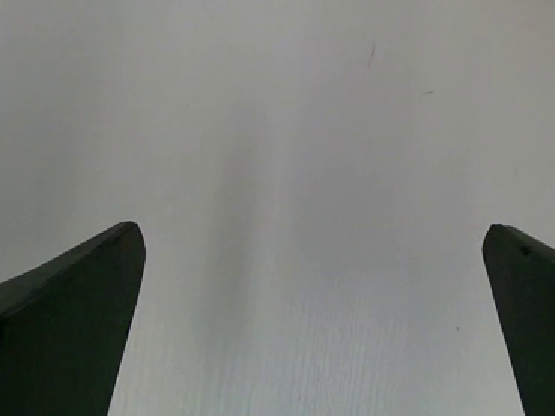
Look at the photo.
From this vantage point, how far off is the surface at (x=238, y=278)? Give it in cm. 35.6 centimetres.
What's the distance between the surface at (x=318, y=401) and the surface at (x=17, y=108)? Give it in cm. 24.8 centimetres.
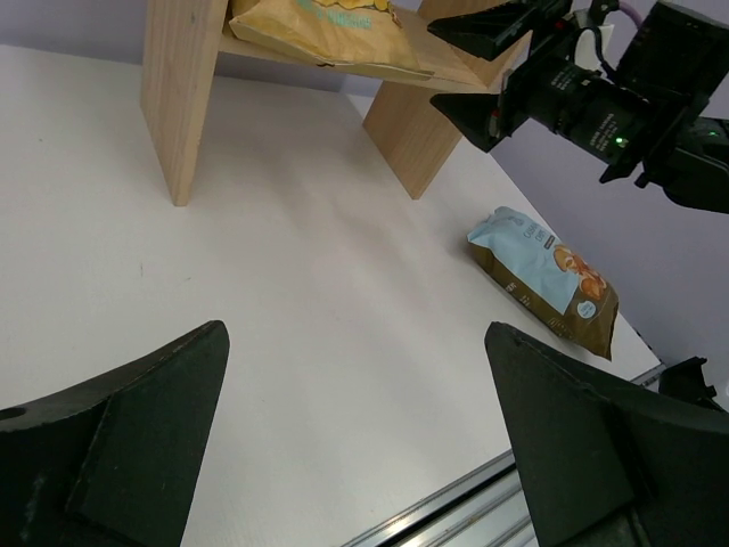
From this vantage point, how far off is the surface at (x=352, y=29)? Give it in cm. 42.7 centimetres.
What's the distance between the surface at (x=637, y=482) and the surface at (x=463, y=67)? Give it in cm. 63.9 centimetres.
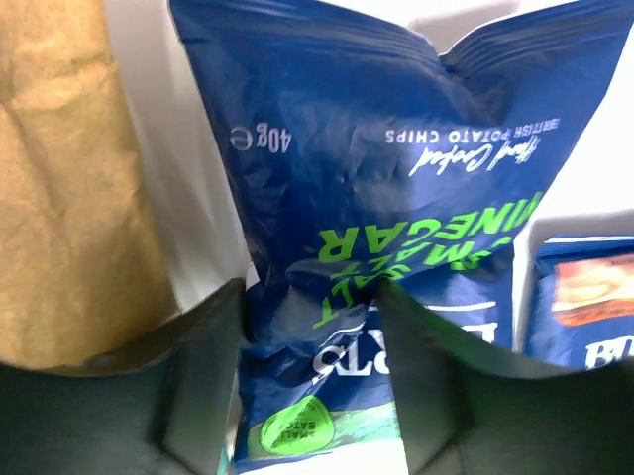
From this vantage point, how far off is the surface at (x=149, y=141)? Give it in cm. 12.3 centimetres.
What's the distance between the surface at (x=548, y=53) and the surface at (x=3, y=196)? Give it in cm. 13.7 centimetres.
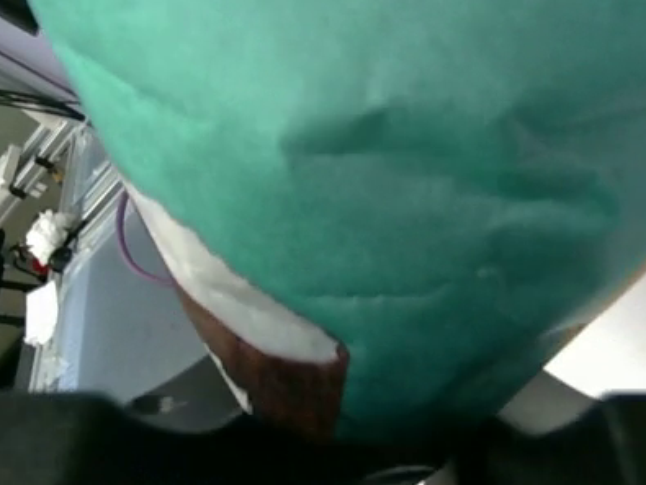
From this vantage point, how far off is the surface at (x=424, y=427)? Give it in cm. 7.3 centimetres.
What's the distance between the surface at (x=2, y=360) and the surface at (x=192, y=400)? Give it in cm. 344.8 centimetres.
